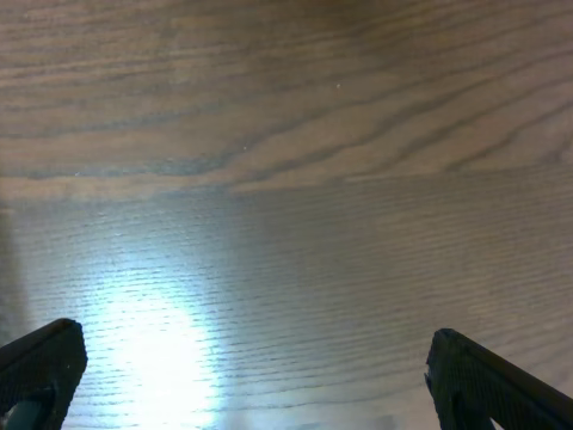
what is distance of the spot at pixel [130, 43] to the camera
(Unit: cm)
22.4 cm
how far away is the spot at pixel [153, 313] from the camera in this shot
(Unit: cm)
26.1 cm
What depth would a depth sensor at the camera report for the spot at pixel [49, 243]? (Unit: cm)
24.2 cm
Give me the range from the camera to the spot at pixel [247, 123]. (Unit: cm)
24.3 cm
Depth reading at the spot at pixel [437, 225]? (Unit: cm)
27.3 cm
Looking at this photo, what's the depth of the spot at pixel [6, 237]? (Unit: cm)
23.8 cm
